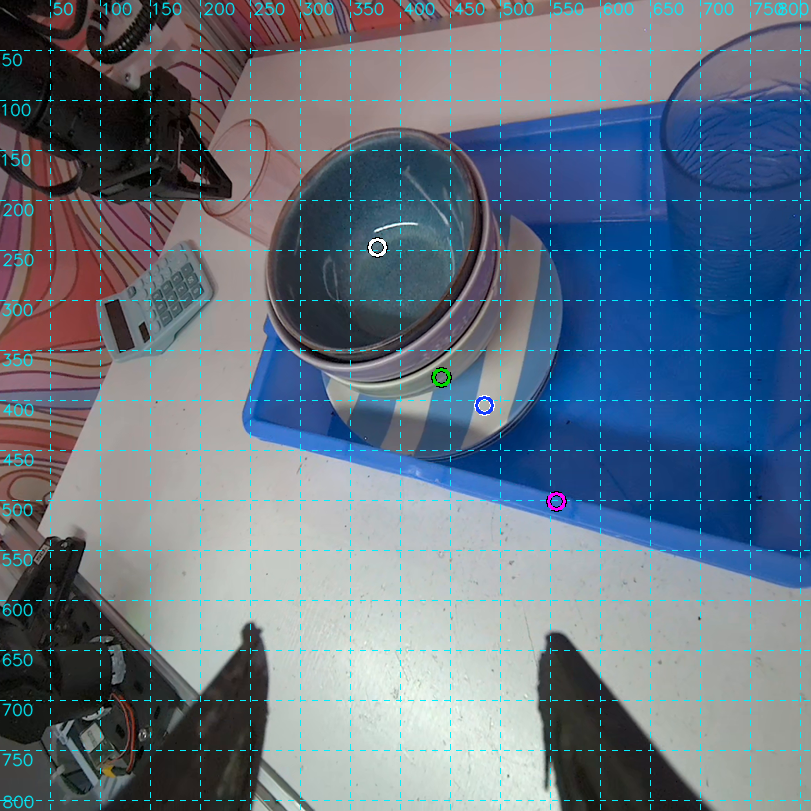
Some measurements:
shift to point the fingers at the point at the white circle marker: 1.5 cm left, 2.3 cm up
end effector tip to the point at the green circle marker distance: 21.4 cm
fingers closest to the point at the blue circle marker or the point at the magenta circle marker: The point at the magenta circle marker
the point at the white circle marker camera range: 34.6 cm
